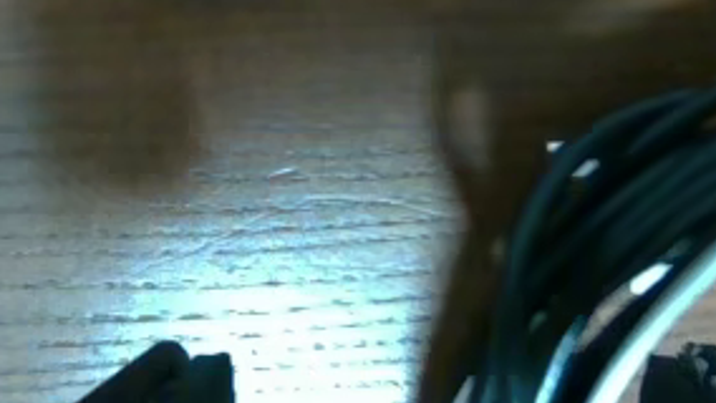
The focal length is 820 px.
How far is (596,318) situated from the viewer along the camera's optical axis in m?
0.122

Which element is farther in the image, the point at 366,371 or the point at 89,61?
the point at 366,371

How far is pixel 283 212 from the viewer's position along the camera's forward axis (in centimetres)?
12.8

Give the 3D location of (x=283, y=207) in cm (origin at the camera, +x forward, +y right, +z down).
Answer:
(12.7, -1.1, 0.1)

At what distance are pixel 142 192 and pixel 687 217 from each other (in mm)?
78

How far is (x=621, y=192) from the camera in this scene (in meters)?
0.116

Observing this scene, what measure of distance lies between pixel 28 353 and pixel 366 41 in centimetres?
6.8

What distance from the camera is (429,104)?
12.5 cm

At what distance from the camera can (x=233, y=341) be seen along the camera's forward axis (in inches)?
5.24

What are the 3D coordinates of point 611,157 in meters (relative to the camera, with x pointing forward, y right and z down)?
(0.123, 0.039, -0.007)

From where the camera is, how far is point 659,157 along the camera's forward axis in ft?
0.391

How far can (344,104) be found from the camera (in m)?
0.124

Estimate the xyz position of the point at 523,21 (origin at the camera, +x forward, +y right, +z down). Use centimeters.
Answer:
(12.3, 2.6, -2.8)

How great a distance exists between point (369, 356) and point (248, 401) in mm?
20

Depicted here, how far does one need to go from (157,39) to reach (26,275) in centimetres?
3.9

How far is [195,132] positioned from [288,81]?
0.015 m

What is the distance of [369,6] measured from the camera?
0.391ft

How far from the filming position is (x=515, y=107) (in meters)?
0.127

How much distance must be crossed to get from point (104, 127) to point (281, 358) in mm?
45
